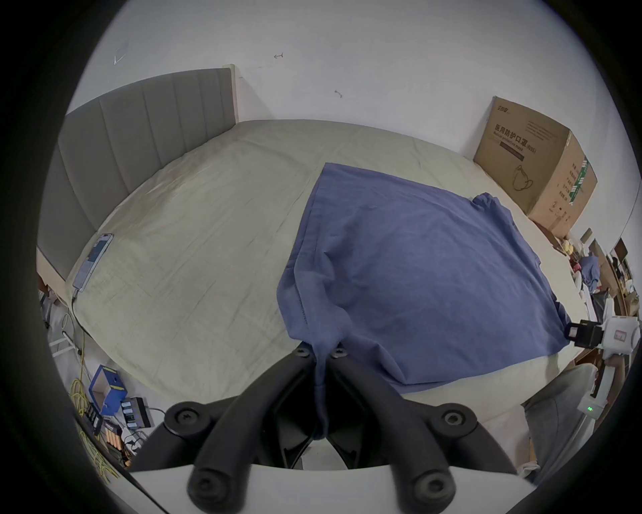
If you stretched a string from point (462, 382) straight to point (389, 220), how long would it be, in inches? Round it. 10
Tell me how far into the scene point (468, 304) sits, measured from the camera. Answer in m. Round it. 0.20
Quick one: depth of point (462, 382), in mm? 141
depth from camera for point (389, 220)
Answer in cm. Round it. 31
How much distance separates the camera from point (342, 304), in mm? 199
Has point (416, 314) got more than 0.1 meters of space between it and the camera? yes
